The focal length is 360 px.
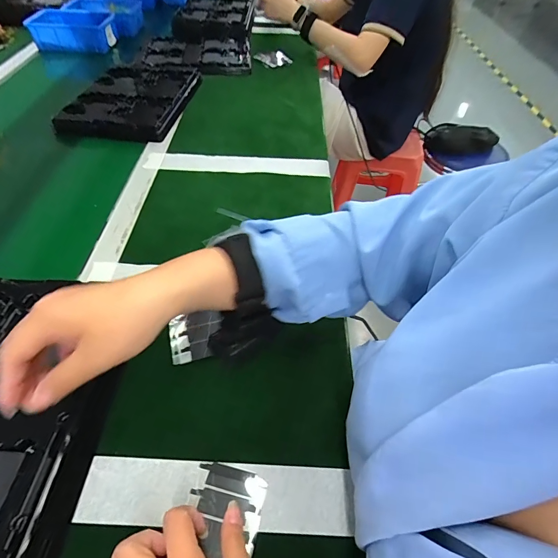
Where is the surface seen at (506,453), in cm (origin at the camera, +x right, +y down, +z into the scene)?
(10.7, 8.2, 16.8)

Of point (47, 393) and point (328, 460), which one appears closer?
point (47, 393)

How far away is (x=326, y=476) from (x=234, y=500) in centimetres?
8.3

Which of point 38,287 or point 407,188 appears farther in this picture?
point 407,188

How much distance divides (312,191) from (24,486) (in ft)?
1.666

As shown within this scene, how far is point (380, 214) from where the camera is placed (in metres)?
0.322

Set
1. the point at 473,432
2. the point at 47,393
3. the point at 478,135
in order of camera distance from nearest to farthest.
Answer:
the point at 473,432
the point at 47,393
the point at 478,135

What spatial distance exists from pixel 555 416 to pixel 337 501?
0.704ft

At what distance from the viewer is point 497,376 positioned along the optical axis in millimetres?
186

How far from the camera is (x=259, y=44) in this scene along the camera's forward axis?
44.34 inches

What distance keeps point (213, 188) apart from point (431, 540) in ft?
1.724

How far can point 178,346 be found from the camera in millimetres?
401

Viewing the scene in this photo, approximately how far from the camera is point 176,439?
1.111 feet

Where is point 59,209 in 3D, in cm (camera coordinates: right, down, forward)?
(-38.6, -12.2, 62.7)

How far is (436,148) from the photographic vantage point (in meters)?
1.332

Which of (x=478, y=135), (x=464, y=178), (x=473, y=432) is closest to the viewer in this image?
(x=473, y=432)

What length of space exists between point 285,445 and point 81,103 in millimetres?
771

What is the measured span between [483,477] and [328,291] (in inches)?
6.84

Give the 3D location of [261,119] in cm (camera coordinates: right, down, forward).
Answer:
(-3.7, -32.7, 73.1)

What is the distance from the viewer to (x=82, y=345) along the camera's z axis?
235 millimetres

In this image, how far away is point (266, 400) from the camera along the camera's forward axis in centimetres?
36.6

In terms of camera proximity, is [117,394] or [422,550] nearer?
[422,550]

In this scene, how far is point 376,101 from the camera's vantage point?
118.2 centimetres
